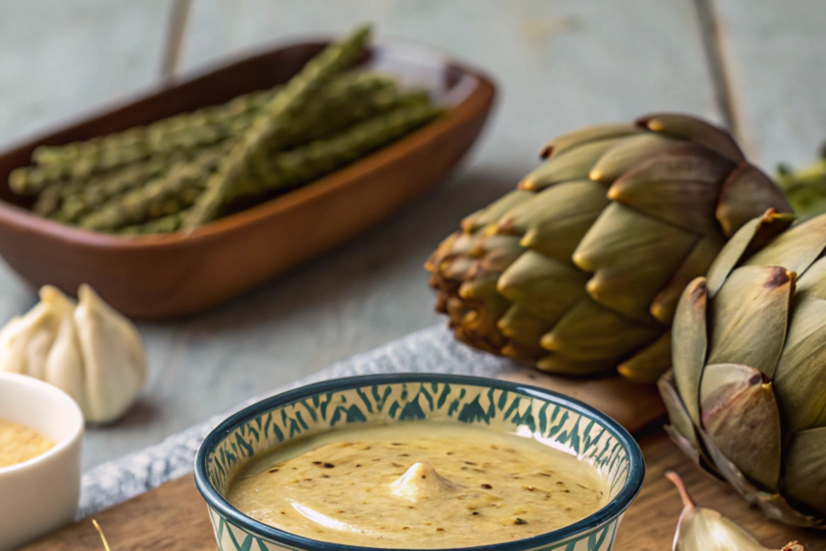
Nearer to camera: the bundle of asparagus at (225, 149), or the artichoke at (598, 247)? The closer one is the artichoke.
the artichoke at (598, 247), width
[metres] Best guess: 0.08 metres.
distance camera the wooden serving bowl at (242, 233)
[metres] Somewhere near 0.81 metres.
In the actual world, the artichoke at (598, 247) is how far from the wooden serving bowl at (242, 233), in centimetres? The distance is about 18 centimetres.
